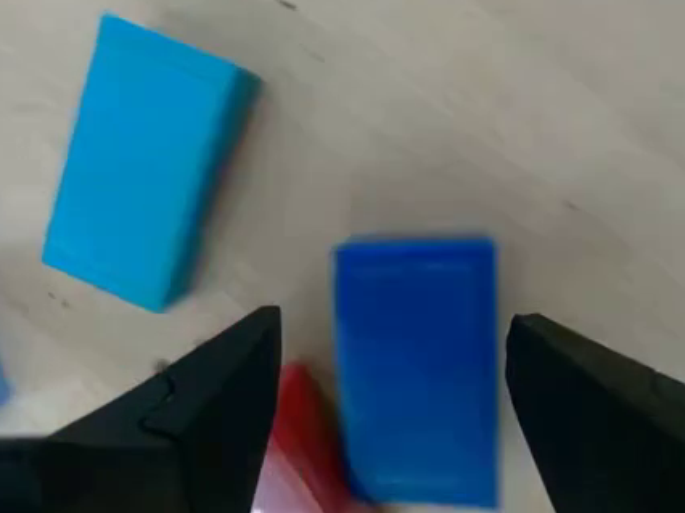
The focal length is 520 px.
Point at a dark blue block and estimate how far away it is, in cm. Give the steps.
Position in the image: (417, 373)
Endpoints: (414, 238), (417, 502)
Apparent span = √((417 - 414)² + (502 - 238)²) = 264 px
Actual span ≈ 5.6 cm
Distance = focal length · actual span / apparent span = 520 · 5.6 / 264 = 11.0 cm
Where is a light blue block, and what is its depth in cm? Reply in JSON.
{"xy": [145, 163], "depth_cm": 11.2}
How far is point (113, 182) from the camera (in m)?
0.11
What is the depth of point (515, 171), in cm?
11.4
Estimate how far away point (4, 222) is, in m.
0.14
